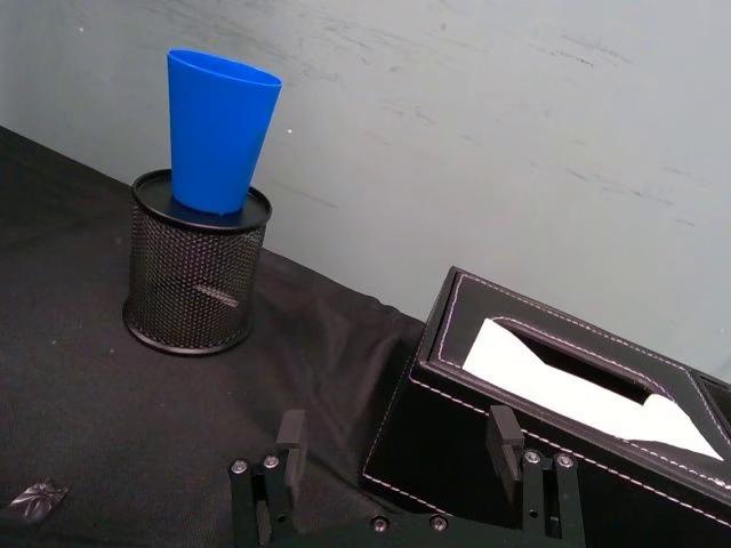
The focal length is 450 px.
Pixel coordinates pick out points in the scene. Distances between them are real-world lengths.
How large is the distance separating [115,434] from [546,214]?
0.587 meters

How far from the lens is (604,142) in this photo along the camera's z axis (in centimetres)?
58.2

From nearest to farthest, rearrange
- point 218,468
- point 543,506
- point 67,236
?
point 543,506 < point 218,468 < point 67,236

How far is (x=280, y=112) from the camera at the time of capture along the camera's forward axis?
701 mm

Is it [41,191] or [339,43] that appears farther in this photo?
[339,43]

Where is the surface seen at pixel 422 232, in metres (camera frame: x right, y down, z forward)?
(0.090, -0.067, 0.706)

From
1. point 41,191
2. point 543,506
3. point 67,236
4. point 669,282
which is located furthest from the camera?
point 669,282

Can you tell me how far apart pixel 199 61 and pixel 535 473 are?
0.269m

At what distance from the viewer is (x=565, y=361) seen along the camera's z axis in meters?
0.241

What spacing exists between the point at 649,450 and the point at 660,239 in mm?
506

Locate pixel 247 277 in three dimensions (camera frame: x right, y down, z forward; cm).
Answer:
(-7.6, 0.2, 29.3)

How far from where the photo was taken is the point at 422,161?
664mm

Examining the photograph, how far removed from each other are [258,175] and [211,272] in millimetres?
524

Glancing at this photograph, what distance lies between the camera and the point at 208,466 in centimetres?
23.4

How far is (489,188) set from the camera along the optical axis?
65.0 centimetres

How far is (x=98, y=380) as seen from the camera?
258 mm

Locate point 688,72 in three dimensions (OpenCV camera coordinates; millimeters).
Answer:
(384, -241, 529)

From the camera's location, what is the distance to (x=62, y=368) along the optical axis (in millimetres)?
258

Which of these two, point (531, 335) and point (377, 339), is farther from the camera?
point (377, 339)

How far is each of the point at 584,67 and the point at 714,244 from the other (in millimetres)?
291

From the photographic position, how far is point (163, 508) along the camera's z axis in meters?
0.209

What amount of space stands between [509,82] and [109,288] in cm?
53.0
